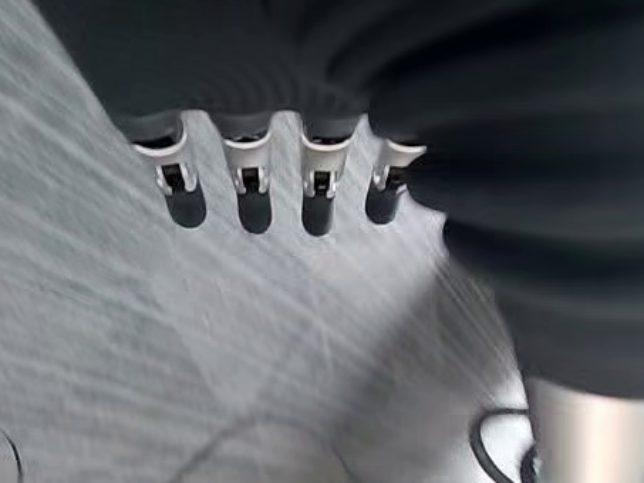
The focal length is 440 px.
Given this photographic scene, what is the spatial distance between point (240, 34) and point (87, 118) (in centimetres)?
64.4

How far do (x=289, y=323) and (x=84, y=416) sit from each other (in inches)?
16.68

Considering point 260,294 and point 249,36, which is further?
point 260,294

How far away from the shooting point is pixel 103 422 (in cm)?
75.5

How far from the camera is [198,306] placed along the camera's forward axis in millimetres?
812

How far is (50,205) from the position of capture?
62.5 cm

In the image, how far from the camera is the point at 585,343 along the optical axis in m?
0.064

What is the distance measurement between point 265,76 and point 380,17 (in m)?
0.028

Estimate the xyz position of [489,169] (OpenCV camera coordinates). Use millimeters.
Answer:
(23, -10, 62)

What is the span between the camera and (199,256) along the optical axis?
78.5 centimetres

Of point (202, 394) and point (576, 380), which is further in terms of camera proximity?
point (202, 394)

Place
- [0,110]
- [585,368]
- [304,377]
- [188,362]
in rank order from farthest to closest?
[304,377], [188,362], [0,110], [585,368]

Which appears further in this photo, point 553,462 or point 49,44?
point 49,44

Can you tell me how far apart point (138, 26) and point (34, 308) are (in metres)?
0.711

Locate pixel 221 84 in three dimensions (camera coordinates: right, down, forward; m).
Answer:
(-0.018, -0.028, 0.083)

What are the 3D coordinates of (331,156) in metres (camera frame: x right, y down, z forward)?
(0.003, -0.028, 0.150)

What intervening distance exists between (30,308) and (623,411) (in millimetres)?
749

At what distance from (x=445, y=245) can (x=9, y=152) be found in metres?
0.665

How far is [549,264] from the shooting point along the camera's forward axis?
60mm

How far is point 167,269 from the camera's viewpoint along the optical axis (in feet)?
2.480

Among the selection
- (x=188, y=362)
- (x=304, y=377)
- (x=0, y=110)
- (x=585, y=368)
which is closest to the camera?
(x=585, y=368)

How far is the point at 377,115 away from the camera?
0.244ft

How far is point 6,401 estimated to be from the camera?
0.645 m
